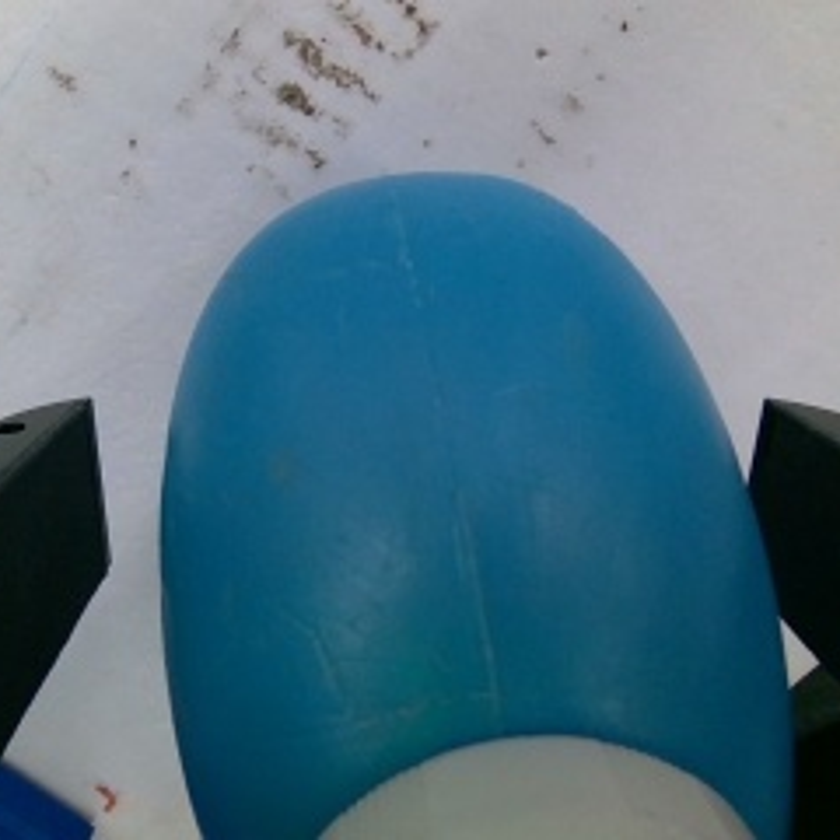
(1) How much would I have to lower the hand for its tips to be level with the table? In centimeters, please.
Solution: 10.7 cm
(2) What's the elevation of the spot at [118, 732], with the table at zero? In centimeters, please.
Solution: 0.0 cm
